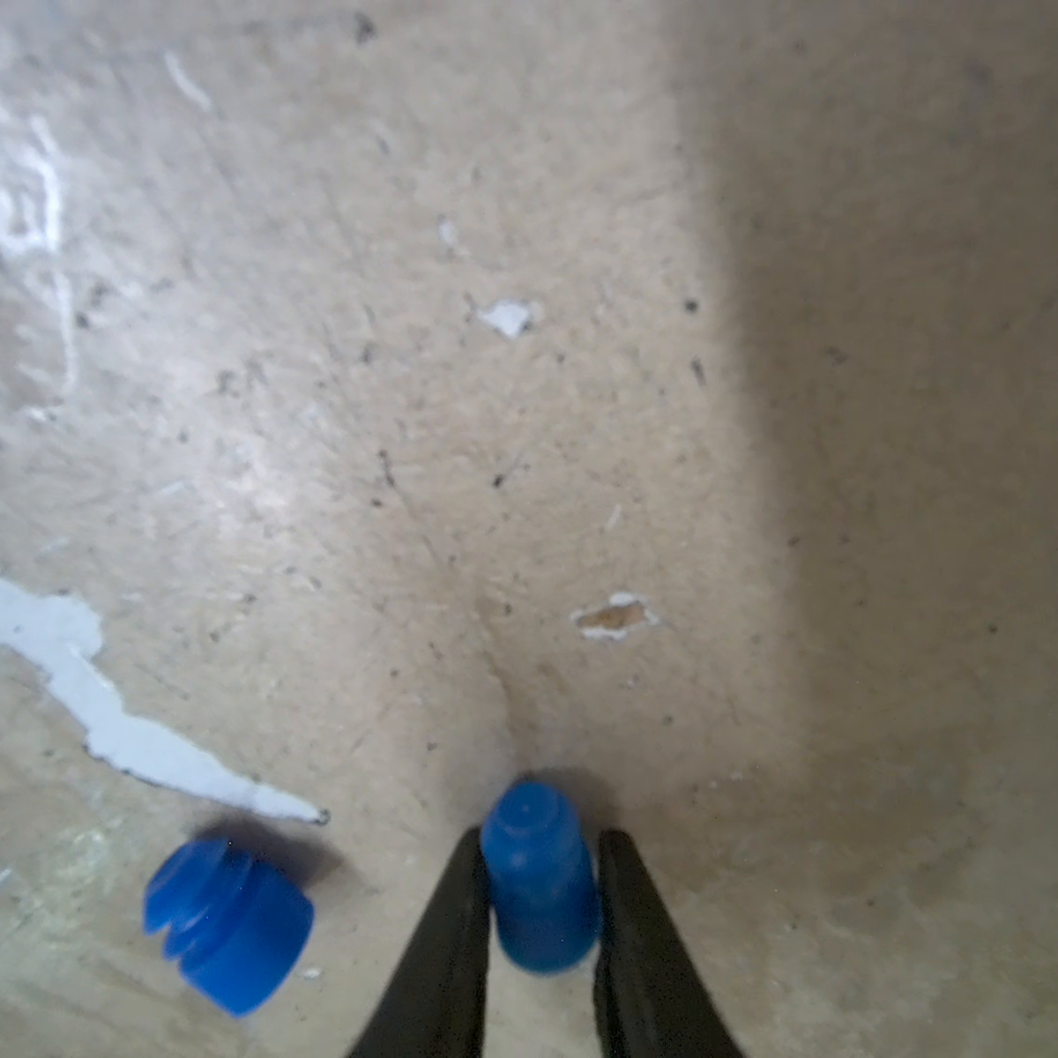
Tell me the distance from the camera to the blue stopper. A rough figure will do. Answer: approx. 8 cm
